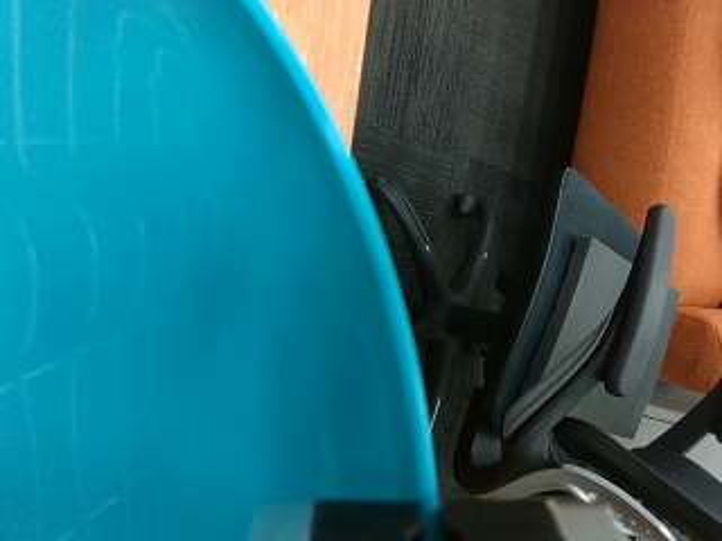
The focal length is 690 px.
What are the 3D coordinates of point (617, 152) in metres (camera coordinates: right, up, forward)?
(0.562, 0.270, 1.596)

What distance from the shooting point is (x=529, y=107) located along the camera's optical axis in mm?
1811

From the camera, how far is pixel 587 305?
1.17m

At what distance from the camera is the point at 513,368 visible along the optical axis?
1.10 m

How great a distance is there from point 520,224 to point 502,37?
478 mm

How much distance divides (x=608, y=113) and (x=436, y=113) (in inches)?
16.34

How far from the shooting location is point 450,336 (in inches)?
56.09

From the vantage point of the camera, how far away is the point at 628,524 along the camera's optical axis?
965 millimetres

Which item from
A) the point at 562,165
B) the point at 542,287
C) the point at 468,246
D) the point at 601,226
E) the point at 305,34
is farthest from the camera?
the point at 562,165

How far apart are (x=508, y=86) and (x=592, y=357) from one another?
38.94 inches

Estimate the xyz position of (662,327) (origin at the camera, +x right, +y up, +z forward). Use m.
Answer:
(0.557, -0.113, 1.337)

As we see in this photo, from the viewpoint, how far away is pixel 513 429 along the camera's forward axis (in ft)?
3.22

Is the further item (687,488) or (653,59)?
(653,59)

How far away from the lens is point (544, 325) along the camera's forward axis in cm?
113.3

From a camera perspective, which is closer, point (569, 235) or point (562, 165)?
point (569, 235)

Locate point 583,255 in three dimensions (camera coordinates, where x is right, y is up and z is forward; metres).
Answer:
(0.345, 0.022, 1.134)

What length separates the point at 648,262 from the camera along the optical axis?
90.4 cm

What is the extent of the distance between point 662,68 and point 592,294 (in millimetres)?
670

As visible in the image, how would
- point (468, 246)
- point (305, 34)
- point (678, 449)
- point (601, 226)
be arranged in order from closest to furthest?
point (305, 34), point (601, 226), point (678, 449), point (468, 246)

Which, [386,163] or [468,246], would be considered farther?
[468,246]

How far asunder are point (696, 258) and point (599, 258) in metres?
0.60

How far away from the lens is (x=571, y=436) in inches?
38.40

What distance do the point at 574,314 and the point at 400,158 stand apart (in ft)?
1.75
